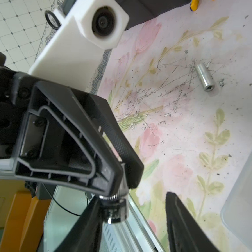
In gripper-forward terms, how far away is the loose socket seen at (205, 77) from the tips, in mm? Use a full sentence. The along-axis distance from the fingertips to the loose socket seen at (205, 77) works out to 185 millimetres.
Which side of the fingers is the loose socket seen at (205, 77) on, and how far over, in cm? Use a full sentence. For the fingers to line up with the loose socket seen at (205, 77), the hand should shift 11.7 centimetres to the right.
